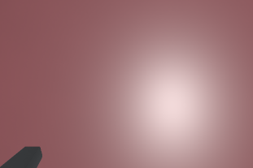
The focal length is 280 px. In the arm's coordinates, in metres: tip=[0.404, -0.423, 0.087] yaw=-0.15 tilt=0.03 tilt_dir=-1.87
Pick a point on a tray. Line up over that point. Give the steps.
Tray: pixel (170, 59)
Going straight down, the gripper lands at: (191, 87)
Gap right in the picture ≈ -0.009 m
Gap up in the picture ≈ 0.014 m
Picture right, in the arm's axes = (cos(yaw), sin(yaw)) = (cos(-0.15), sin(-0.15)) = (0.989, -0.149)
Picture up, in the arm's axes = (-sin(yaw), cos(yaw)) = (0.149, 0.989)
Move = gap right × picture right + gap up × picture up = -0.009 × (0.989, -0.149) + 0.014 × (0.149, 0.989) = (-0.007, 0.015) m
New position = tip + move = (0.404, -0.423) + (-0.007, 0.015) = (0.397, -0.408) m
Distance to move = √((-0.007)² + 0.015²) = 0.017 m
Lined up to begin with (within 0.02 m)? 0.017 < 0.02, so yes
